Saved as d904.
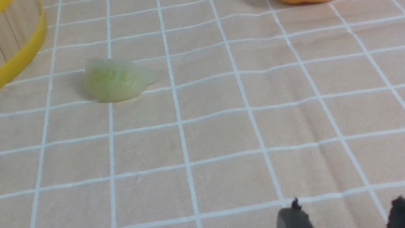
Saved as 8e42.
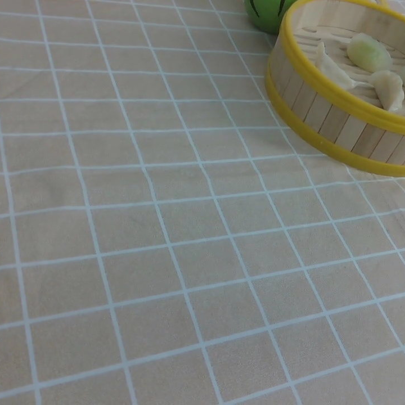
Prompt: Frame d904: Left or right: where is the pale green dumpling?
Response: Left.

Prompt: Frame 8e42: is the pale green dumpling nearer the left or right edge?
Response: Right.

